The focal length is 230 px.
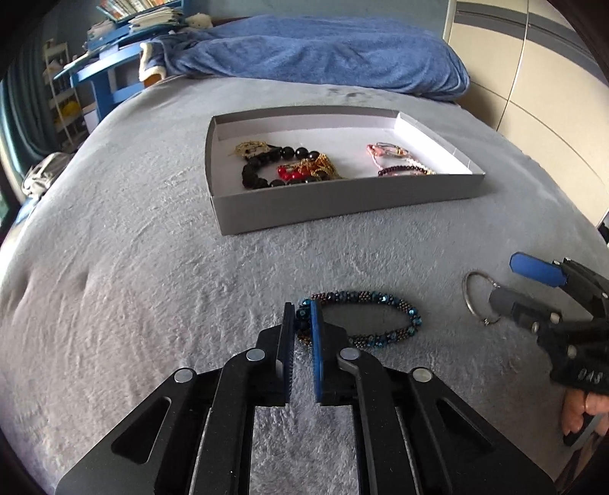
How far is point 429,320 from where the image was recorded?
0.427ft

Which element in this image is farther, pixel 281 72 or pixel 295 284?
pixel 281 72

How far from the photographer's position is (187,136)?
28.4 cm

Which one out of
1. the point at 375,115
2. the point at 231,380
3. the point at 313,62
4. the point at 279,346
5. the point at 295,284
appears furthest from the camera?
the point at 313,62

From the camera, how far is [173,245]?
155 mm

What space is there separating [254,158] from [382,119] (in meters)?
0.24

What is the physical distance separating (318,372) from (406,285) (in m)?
0.10

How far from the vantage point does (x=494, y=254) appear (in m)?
0.17

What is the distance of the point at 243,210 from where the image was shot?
0.484 feet

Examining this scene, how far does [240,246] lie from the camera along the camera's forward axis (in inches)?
6.25

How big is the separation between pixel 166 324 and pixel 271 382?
8.8 cm

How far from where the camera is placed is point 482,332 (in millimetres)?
124

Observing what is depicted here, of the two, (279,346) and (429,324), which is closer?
(279,346)

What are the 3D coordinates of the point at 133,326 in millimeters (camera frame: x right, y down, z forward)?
(-106, 46, 112)

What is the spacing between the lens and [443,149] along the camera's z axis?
0.855ft

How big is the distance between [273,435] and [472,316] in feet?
0.49

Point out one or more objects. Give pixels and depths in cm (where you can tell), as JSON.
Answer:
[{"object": "grey tray", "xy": [342, 205], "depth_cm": 17.4}, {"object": "blue beaded bracelet", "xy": [380, 316]}, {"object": "grey bed cover", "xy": [133, 266], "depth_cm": 13.9}]

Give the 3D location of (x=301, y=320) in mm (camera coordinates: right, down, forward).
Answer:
(-2, 36, 122)
